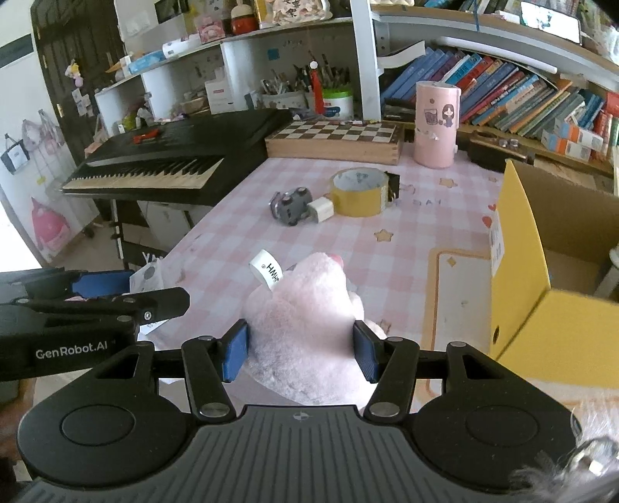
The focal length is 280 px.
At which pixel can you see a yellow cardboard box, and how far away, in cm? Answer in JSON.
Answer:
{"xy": [541, 279], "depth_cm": 14.5}

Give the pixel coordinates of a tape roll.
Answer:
[359,190]

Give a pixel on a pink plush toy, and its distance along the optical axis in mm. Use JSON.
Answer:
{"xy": [305, 313], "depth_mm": 124}

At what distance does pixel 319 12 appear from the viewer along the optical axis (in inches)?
18.36

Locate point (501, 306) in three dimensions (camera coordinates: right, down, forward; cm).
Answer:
(19.6, 4.7, 22.5)

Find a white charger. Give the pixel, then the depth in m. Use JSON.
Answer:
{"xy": [320, 209], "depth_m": 0.401}

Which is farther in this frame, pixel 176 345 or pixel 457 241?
pixel 457 241

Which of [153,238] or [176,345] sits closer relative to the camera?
[176,345]

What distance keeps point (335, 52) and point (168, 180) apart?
645mm

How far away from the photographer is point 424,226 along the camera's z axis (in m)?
0.378

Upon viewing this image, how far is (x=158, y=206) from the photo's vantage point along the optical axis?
4.157 ft

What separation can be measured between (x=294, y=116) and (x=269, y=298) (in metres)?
0.759

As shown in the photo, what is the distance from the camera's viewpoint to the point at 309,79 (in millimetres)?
740

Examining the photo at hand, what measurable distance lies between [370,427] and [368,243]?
332mm

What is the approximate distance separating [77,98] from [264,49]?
1.515 m

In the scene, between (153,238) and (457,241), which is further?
(153,238)

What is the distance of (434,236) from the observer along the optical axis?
360 mm

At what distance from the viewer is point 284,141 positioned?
58.7 centimetres

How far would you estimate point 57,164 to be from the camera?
5.394ft

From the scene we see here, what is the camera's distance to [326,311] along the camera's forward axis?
4.95 inches

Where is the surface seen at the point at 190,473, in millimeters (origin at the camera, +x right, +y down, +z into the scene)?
(-18, 37, 37)

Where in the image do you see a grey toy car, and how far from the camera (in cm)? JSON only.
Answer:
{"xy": [290, 202], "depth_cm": 39.8}
